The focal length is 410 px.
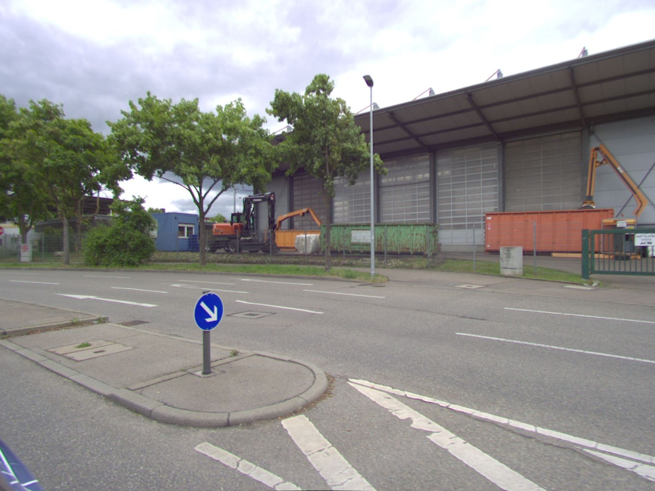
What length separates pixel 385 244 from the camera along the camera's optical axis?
22.8m

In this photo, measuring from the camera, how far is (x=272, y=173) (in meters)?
23.6

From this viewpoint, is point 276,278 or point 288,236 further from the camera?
point 288,236

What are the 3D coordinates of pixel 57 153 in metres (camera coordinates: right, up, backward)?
(-15.92, 5.27, -23.79)

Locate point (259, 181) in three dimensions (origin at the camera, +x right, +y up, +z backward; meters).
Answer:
(-3.43, 3.14, -20.56)

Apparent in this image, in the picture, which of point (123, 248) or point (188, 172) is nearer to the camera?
point (188, 172)

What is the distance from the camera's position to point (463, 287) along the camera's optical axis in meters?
14.0

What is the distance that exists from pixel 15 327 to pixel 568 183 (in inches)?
1138

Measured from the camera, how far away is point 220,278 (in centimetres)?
1903

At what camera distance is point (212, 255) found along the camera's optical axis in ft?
95.1

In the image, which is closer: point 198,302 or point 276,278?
point 198,302

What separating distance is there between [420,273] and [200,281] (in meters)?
9.79

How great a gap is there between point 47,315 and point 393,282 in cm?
1142

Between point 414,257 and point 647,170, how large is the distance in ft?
48.6

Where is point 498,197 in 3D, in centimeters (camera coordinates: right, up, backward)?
(1183, 322, -2842)

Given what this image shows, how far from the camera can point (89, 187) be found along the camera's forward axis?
2531 cm

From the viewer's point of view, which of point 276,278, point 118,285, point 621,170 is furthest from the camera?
point 621,170

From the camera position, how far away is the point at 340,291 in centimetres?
1342

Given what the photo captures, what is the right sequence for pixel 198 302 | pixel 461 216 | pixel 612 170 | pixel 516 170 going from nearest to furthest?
pixel 198 302 → pixel 612 170 → pixel 516 170 → pixel 461 216

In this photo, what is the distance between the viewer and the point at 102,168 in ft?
83.3

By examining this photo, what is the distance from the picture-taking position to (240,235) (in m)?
29.6

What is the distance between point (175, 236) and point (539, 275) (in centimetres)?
2245

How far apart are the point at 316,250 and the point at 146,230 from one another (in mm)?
10686
